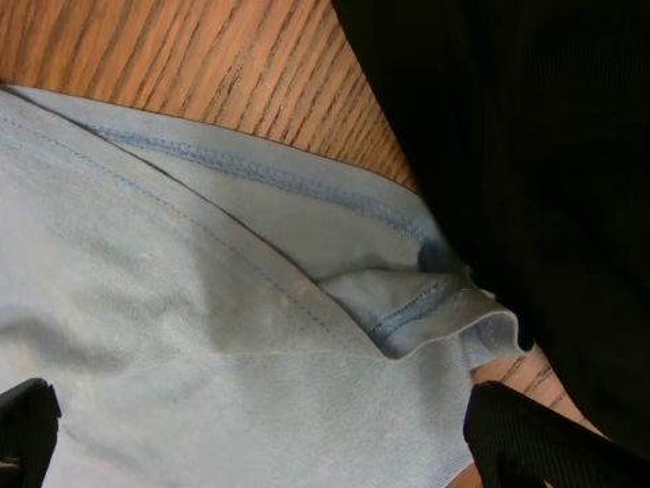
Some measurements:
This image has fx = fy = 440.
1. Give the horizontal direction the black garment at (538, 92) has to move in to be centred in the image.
left
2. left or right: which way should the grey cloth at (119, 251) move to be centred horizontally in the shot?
right
